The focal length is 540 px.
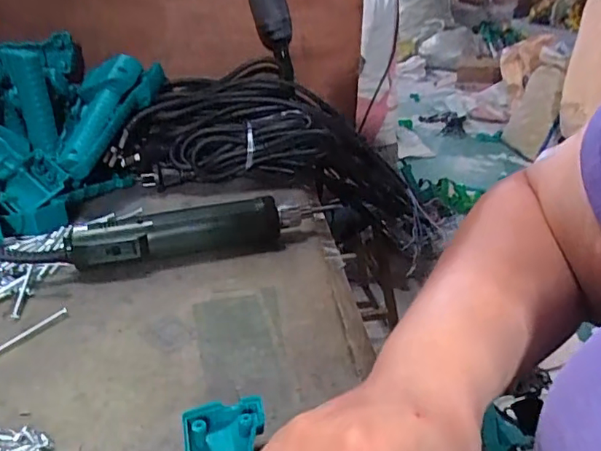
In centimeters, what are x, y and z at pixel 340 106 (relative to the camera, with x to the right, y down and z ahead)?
(5.2, -15.7, 71.6)

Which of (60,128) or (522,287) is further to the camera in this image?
(60,128)

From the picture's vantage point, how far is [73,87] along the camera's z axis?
64.4cm

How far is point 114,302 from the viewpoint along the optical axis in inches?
16.67

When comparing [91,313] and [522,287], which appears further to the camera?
[91,313]

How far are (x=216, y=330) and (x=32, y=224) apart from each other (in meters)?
0.236

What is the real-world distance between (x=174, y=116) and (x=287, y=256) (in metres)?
0.235

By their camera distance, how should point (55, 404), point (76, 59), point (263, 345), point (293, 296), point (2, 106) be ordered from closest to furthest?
point (55, 404) → point (263, 345) → point (293, 296) → point (2, 106) → point (76, 59)

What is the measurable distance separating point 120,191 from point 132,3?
24.3 centimetres

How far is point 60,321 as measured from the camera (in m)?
0.404

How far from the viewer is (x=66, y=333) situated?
39.1cm

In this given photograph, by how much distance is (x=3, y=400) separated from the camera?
332 millimetres

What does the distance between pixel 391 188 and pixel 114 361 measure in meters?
0.404

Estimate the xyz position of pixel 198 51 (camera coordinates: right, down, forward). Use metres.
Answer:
(-0.133, -0.227, 0.704)

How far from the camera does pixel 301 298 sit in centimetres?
42.3

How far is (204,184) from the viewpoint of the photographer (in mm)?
623

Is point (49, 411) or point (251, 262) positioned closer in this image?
point (49, 411)

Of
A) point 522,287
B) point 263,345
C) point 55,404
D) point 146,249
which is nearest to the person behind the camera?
point 522,287

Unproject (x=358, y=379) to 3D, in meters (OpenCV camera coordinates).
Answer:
(0.037, 0.099, 0.347)

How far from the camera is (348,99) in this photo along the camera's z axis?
2.336 ft

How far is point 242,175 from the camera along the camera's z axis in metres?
0.627

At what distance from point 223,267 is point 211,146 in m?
0.184

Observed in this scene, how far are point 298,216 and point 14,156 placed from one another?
0.972 feet
